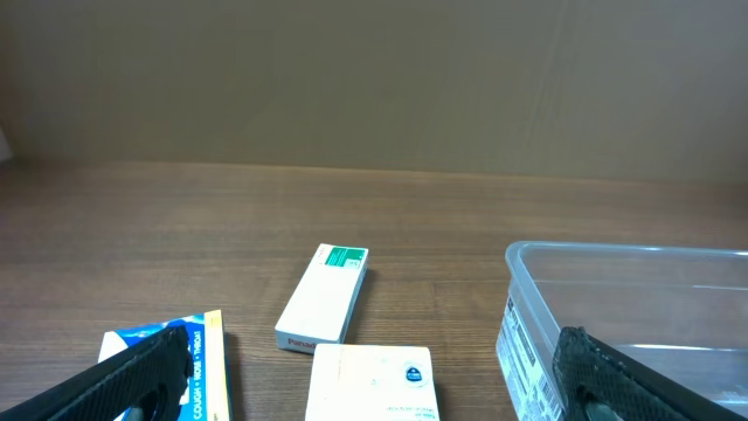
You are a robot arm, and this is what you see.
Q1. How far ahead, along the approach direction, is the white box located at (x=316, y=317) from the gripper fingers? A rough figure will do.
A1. Approximately 16 centimeters.

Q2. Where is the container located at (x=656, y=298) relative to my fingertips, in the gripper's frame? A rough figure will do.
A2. In the end effector's own frame, reaching the container located at (x=656, y=298) takes a move of 22 centimeters to the right, 12 centimeters down and 17 centimeters forward.

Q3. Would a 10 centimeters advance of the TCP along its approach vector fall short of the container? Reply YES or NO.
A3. YES

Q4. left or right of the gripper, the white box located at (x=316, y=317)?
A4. Hmm, left.

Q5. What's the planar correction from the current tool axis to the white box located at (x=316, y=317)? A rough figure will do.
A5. It's 5 centimeters to the left and 14 centimeters down.

